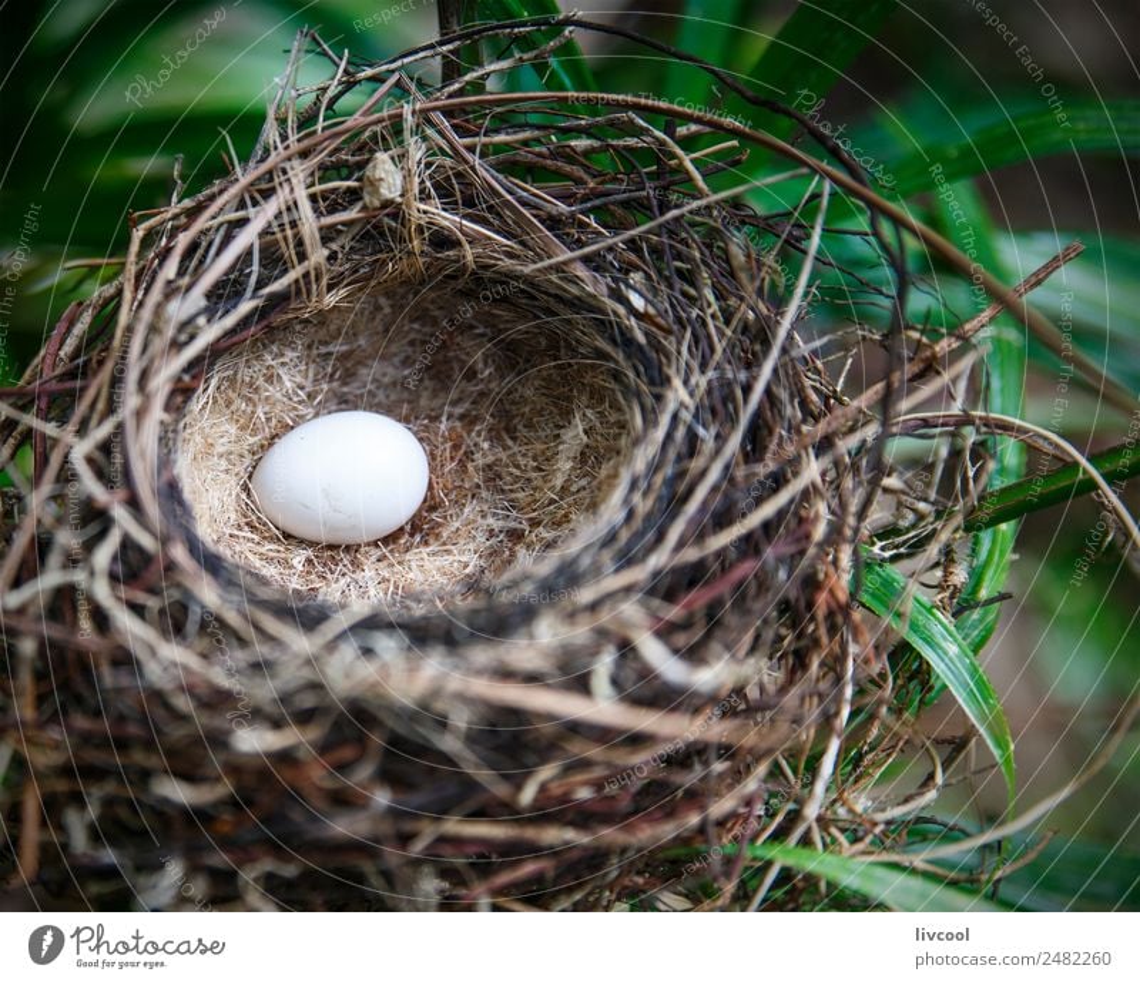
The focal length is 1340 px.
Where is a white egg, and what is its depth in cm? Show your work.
Pixel: (342, 479)
Endpoints: (254, 492), (426, 465)
Span in the image = √((426 − 254)² + (492 − 465)²) = 174 px
True span ≈ 2.6 cm
Distance from the camera = focal length × true span / span in the image = 1340 × 2.6 / 174 = 20.0 cm
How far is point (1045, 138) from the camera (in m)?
0.201
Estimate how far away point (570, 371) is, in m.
0.208
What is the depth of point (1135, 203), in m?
0.244
